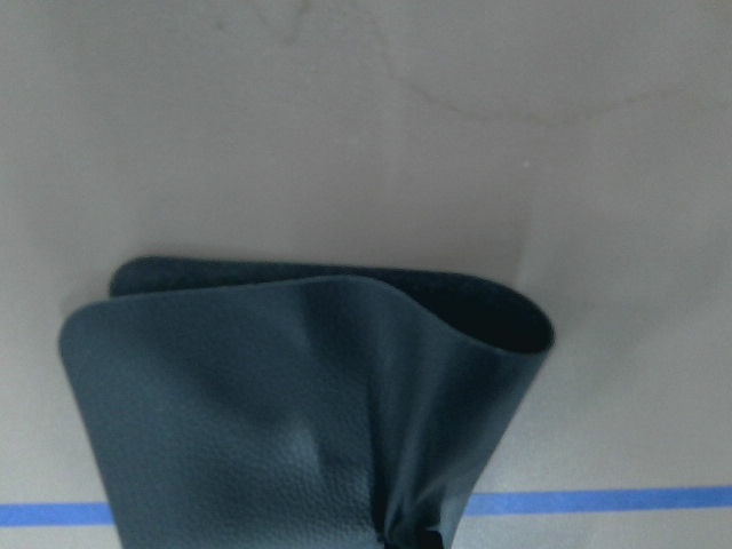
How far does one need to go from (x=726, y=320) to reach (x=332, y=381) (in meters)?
0.106

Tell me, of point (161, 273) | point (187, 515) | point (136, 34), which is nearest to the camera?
point (136, 34)

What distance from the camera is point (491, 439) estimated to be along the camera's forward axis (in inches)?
5.29

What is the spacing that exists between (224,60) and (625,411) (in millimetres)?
146

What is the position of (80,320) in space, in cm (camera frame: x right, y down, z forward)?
(-7.0, 1.2, 13.0)

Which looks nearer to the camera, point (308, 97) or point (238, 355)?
point (308, 97)

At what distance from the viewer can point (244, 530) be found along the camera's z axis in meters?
0.148

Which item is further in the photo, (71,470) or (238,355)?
(71,470)

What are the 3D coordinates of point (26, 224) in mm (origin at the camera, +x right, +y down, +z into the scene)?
(-78, -11, 121)

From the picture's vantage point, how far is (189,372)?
0.435 ft

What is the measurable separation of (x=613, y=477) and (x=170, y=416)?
142 mm

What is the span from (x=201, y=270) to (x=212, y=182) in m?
0.023

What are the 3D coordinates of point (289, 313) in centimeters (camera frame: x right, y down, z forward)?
(-1.8, 1.0, 12.7)

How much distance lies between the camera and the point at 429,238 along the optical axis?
0.125m

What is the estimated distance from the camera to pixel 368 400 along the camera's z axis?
134mm

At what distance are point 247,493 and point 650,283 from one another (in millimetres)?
119

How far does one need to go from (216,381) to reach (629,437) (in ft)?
0.418

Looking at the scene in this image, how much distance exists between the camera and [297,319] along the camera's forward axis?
12.8cm

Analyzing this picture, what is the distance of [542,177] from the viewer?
117 millimetres

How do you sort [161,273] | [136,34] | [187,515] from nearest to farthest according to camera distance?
[136,34]
[161,273]
[187,515]

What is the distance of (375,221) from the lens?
12.2 cm

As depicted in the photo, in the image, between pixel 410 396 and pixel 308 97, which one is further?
pixel 410 396

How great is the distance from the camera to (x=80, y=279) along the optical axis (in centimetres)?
12.9
